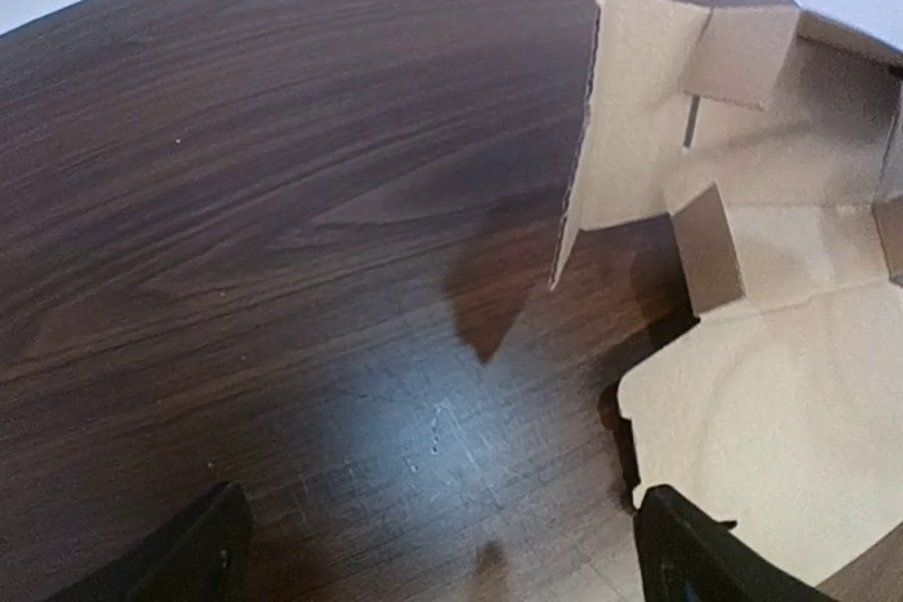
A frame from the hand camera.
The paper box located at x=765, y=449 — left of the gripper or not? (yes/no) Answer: No.
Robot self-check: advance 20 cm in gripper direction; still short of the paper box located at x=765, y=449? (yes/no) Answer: No.
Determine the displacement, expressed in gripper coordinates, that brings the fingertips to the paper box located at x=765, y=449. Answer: 15.1 cm to the right; 7.3 cm down; 7.5 cm forward.
